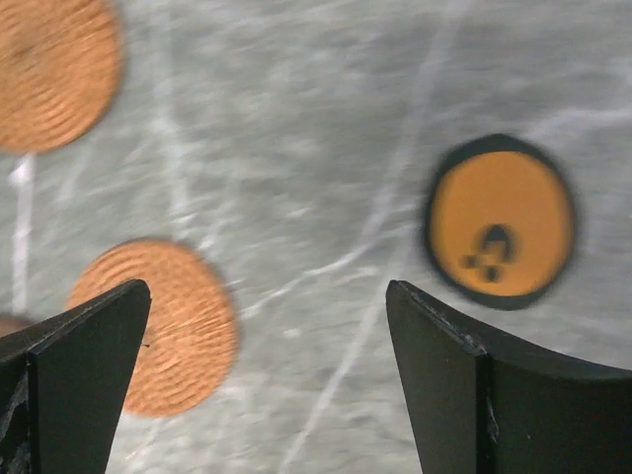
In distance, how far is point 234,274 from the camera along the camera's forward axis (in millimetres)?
235

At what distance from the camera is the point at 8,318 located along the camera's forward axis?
23.7 centimetres

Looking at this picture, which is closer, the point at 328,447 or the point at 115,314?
the point at 115,314

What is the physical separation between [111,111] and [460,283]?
0.699 ft

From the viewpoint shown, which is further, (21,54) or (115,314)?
(21,54)

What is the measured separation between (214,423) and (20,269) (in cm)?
14.4

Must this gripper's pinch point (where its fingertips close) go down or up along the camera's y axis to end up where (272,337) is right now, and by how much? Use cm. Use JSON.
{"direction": "down", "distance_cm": 3.8}

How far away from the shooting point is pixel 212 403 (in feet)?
0.79

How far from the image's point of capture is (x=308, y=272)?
0.772 ft

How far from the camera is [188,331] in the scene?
23.4 cm

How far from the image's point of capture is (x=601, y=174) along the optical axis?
0.23 m

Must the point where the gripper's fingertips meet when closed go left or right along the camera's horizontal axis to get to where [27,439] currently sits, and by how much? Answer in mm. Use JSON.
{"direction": "left", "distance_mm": 37}

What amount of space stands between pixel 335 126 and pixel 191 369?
0.510ft

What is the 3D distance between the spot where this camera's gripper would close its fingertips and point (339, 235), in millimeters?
92

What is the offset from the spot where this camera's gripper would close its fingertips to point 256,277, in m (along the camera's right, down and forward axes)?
(-0.016, 0.005, 0.087)

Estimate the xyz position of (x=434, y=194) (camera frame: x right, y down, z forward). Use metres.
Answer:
(0.062, -0.023, 0.231)

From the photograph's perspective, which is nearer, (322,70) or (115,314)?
(115,314)

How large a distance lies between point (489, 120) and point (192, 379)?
0.697 ft

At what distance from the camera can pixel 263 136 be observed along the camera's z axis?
0.23 meters

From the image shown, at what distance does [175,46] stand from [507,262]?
8.34 inches

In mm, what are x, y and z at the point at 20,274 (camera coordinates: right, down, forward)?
(-173, 22, 236)

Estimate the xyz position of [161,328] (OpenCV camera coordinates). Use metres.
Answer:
(-0.087, 0.051, 0.235)

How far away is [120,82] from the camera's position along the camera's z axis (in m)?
0.23

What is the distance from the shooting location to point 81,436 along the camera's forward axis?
0.318 ft

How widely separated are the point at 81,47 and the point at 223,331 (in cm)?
17.3
